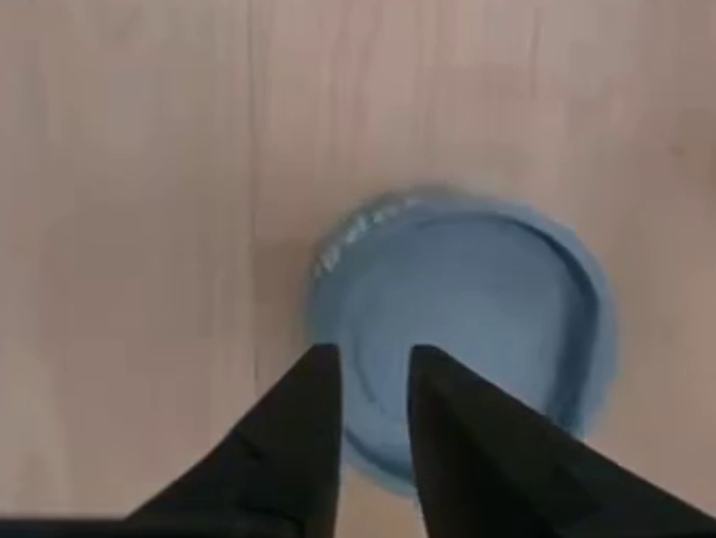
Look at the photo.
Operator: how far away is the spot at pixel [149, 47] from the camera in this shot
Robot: Approximately 15.0 cm.
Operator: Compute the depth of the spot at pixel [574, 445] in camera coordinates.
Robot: 6.9 cm or so.
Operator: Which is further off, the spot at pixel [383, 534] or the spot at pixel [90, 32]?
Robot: The spot at pixel [383, 534] is the farther one.
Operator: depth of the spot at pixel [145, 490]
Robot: Depth: 17.4 cm.
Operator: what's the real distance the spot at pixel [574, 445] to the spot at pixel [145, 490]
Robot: Approximately 13.6 cm.
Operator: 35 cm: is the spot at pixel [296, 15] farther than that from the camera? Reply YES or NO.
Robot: NO
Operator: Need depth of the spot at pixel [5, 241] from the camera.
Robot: About 15.5 cm.
